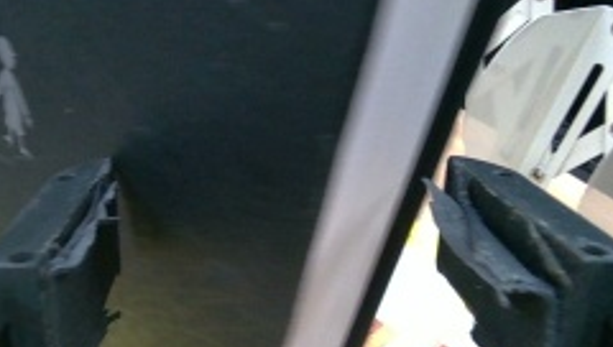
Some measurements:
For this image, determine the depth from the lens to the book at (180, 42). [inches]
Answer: around 3.3 in
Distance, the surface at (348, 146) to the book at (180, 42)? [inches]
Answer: around 1.2 in
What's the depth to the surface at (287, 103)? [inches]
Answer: around 3.1 in
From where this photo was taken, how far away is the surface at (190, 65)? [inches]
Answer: around 3.3 in
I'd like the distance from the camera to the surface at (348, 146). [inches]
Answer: around 3.1 in
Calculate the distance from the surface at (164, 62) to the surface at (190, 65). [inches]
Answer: around 0.2 in
